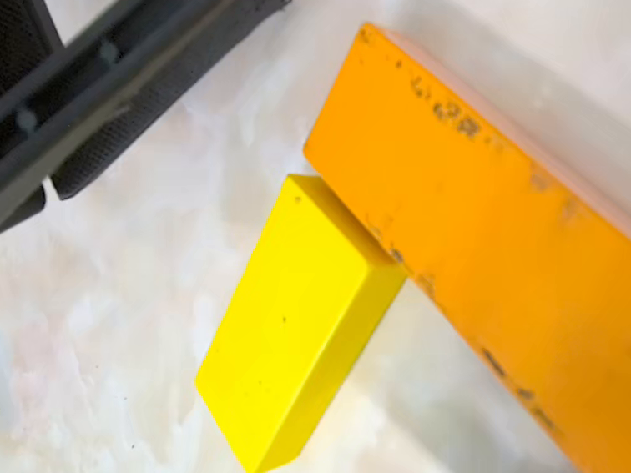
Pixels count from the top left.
<question>From where this photo was taken, how far away is the yellow block near 320,282 in centimetres?</question>
<answer>about 11.1 cm</answer>
<question>The yellow block near 320,282, length end to end in centimetres?</question>
<answer>about 6.0 cm</answer>
